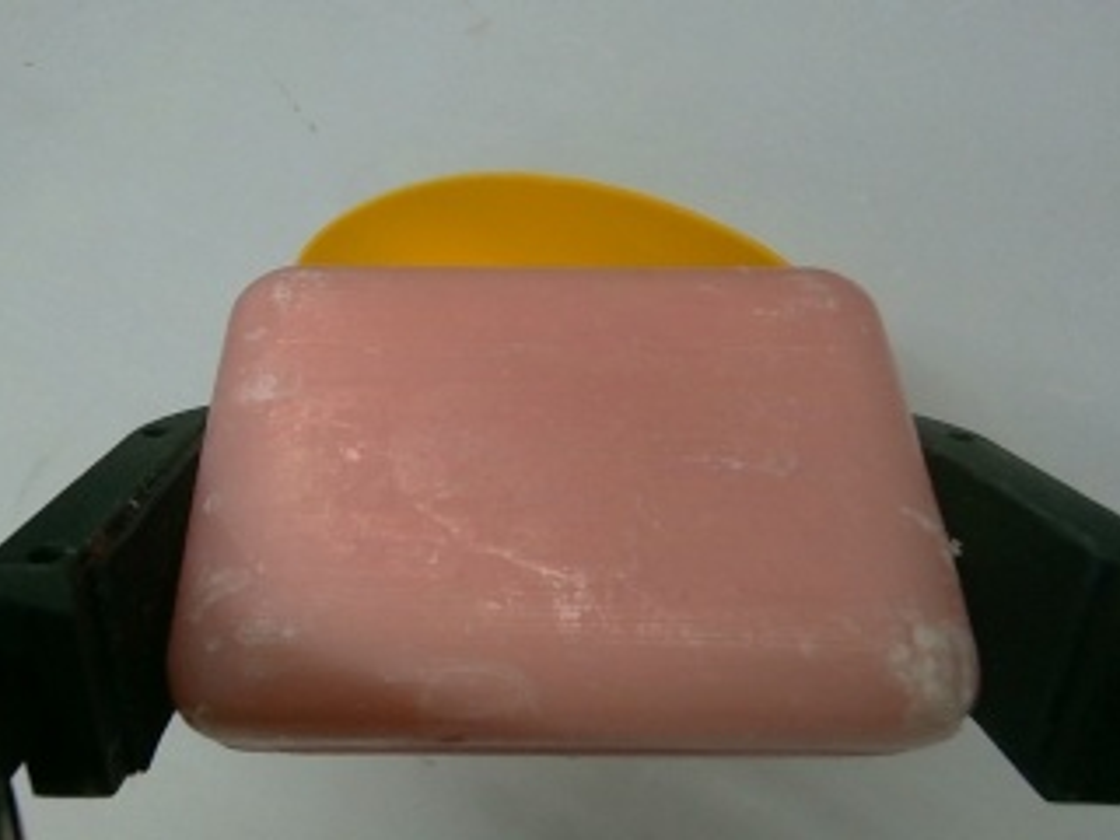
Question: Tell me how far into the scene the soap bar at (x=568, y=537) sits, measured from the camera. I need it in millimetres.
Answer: 67 millimetres.

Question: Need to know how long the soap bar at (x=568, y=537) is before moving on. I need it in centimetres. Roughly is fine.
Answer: 7 centimetres.

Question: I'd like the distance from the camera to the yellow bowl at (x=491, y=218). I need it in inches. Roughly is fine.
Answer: 7 inches.

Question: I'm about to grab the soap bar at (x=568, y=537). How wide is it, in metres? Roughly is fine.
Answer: 0.05 metres.

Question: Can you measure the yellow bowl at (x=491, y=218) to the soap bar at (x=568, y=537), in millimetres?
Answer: 125 millimetres.

